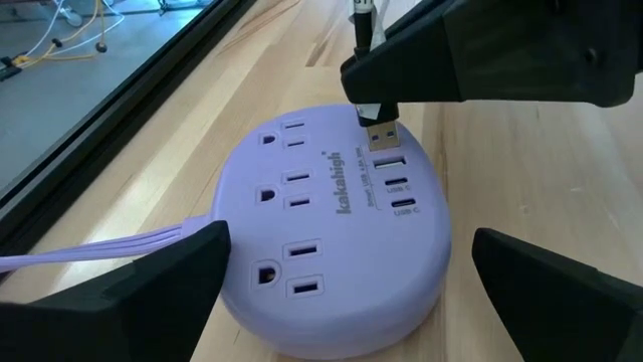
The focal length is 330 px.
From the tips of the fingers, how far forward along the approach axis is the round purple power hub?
7 mm

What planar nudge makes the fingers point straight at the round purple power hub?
Left by 7 mm, then up by 8 mm

